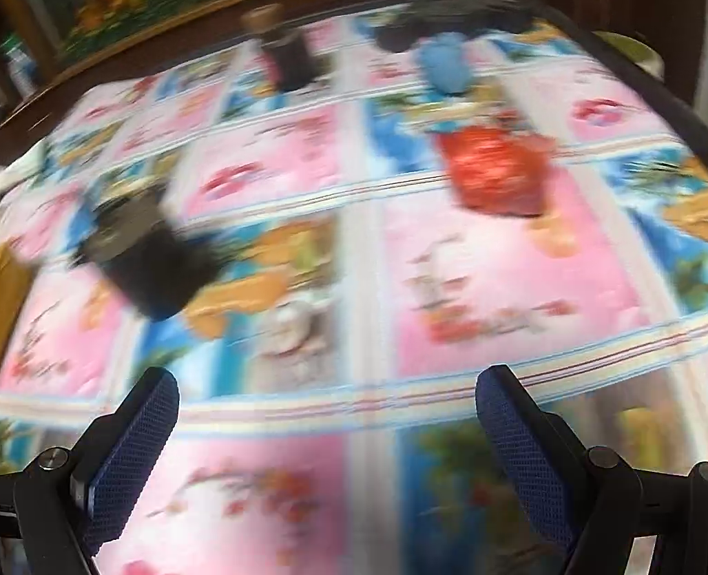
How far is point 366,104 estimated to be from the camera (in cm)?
35.5

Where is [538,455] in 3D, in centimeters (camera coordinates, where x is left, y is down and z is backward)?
(-3.8, 3.5, -7.7)

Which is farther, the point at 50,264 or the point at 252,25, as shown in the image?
the point at 252,25

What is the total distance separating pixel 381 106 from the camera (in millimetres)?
345

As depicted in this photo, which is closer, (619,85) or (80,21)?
(619,85)

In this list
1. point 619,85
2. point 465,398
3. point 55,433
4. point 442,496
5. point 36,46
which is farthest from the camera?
point 36,46

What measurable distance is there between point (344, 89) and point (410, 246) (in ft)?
0.746

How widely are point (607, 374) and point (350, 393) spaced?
119 millimetres

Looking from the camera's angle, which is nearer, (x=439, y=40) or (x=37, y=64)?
(x=439, y=40)

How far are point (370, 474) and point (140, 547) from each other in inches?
4.62

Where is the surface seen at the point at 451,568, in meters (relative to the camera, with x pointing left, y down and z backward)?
(-0.039, 0.108, -0.134)

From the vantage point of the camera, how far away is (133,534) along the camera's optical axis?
16.1 cm

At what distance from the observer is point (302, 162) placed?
0.316 meters

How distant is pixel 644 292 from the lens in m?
0.182

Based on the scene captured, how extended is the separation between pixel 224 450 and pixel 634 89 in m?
0.412

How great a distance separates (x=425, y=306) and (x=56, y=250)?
1.130 feet

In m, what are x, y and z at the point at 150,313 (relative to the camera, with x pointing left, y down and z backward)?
(0.130, 0.019, -0.251)

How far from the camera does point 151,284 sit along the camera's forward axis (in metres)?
0.236

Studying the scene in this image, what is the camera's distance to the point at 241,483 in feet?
0.565

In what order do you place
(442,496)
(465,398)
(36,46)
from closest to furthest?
(442,496)
(465,398)
(36,46)

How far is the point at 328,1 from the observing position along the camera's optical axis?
1052 millimetres

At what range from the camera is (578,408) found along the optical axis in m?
0.160

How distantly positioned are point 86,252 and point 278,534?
0.190 metres
